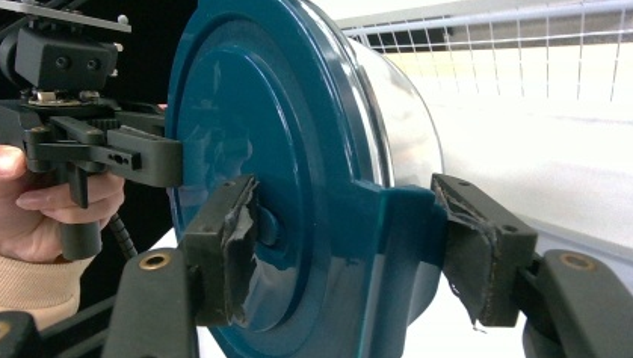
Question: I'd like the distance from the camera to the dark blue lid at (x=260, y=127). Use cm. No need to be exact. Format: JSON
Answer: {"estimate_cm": 10}

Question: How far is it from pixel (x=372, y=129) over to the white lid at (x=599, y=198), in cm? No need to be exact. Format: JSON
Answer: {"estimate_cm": null}

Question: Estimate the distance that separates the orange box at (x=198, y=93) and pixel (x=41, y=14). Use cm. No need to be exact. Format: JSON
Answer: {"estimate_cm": null}

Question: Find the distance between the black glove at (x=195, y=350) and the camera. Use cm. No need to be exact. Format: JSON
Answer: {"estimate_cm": null}

